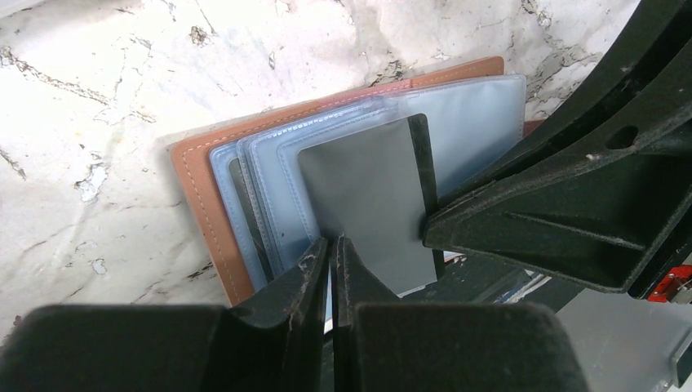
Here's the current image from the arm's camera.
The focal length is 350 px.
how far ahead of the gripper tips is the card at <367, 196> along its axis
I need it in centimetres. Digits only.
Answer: 1.5
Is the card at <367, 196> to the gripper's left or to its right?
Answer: right
